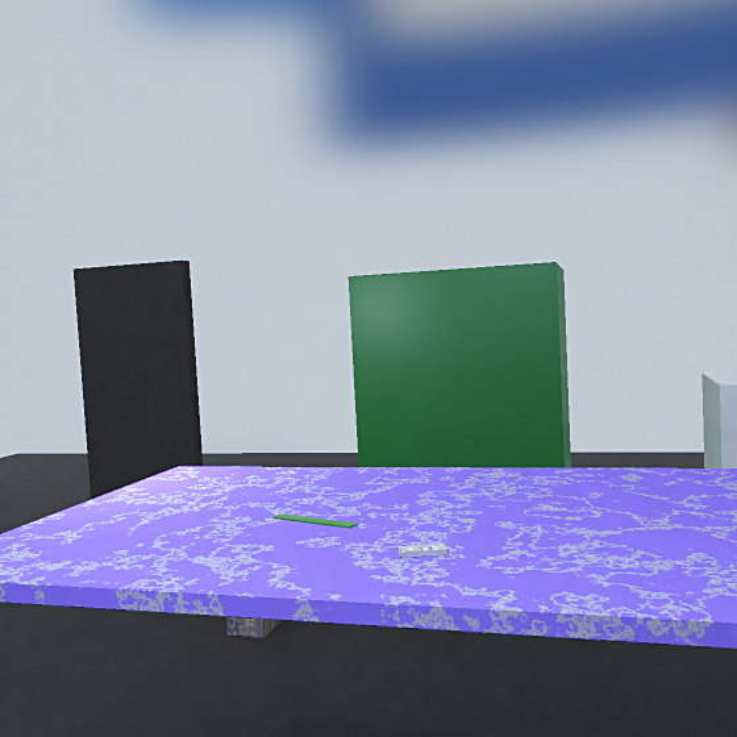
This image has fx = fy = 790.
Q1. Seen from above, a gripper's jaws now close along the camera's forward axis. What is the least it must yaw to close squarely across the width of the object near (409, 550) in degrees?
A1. approximately 2 degrees

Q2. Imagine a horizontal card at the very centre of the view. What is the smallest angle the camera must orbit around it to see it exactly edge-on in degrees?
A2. approximately 4 degrees

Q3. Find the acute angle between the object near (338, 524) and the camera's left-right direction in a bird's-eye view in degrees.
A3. approximately 34 degrees

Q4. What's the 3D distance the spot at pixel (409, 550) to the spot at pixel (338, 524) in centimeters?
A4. approximately 20.6 centimetres

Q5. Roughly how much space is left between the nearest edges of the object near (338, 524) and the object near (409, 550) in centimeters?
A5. approximately 15.6 centimetres

